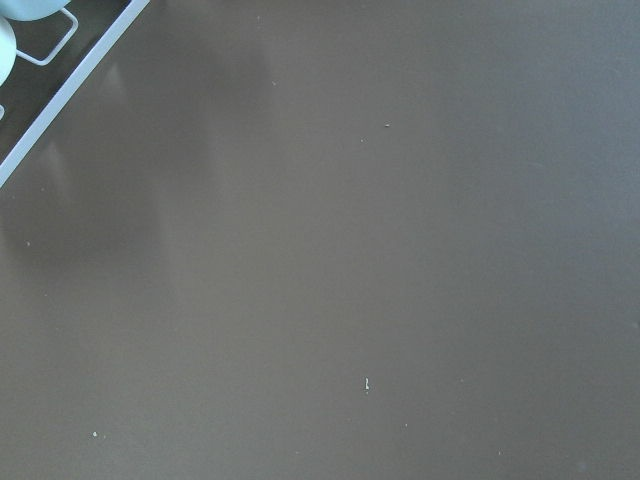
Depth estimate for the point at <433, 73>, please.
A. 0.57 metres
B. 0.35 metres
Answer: B
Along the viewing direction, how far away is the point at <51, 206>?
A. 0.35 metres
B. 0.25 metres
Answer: A
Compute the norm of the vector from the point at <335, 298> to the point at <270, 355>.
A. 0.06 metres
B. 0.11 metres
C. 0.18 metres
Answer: A
